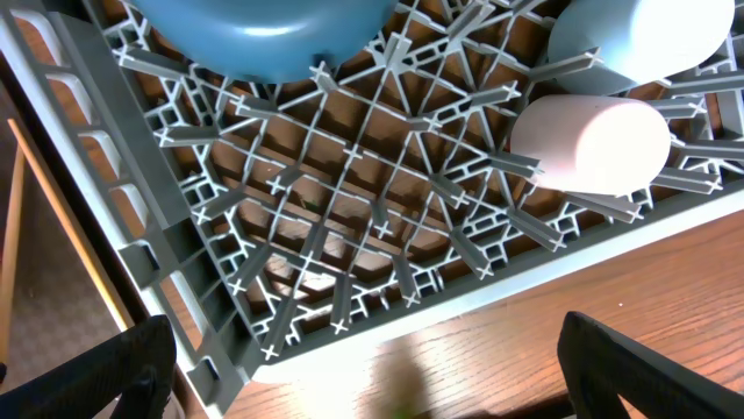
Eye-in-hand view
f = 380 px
What's the spatial distance between the grey rack @ 349,268 and the small light-blue bowl @ 629,42? I need it in m. Number only. -> 0.258
How far away from the viewer does the small light-blue bowl @ 629,42 sit? I need it in m. Number only. -> 0.217
Ignore everything else; how wide is the cup @ 593,140? I need it in m. Number only. -> 0.060
between the cup @ 593,140 and the grey rack @ 349,268 which is further from camera -> grey rack
